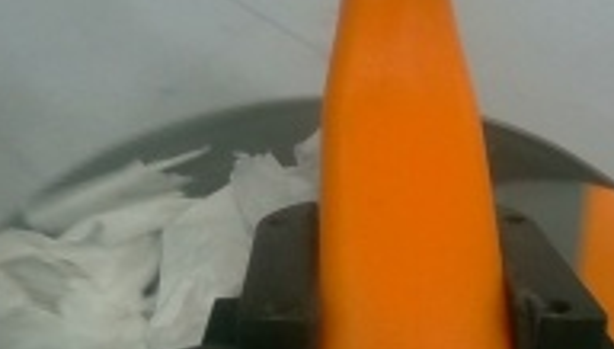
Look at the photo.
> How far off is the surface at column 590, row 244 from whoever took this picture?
Approx. 16.3 centimeters
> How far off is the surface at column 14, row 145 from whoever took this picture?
Approx. 23.2 centimeters
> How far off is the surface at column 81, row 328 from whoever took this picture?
Approx. 16.8 centimeters
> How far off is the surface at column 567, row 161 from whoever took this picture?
Approx. 18.3 centimeters
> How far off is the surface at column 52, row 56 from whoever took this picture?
Approx. 25.3 centimeters
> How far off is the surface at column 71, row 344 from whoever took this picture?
Approx. 16.7 centimeters
